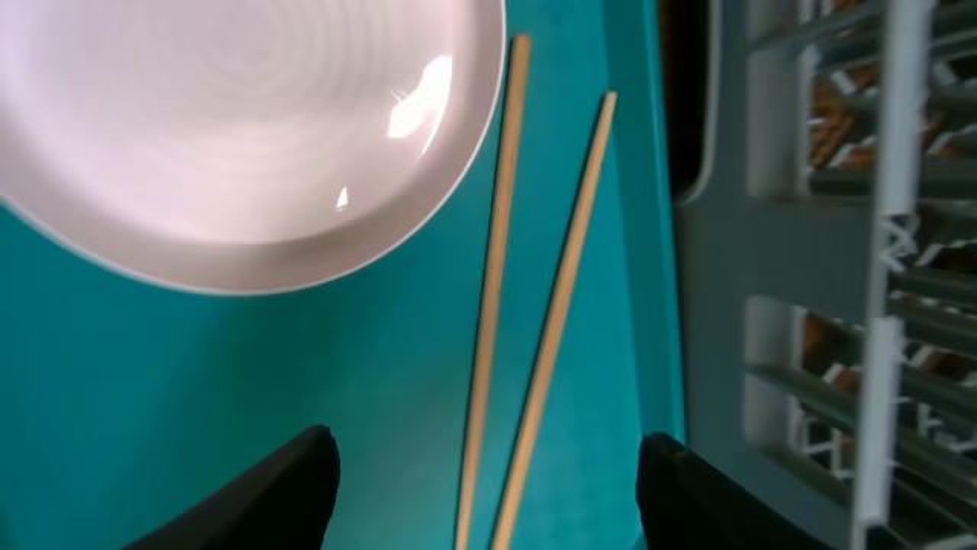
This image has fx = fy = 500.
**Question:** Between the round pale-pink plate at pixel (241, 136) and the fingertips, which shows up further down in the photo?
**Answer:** the fingertips

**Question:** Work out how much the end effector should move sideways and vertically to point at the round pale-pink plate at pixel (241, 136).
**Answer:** left 9.3 centimeters / up 3.8 centimeters

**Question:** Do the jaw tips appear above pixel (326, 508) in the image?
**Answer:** yes

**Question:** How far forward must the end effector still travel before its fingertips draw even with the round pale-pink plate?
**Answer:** about 11.8 centimeters

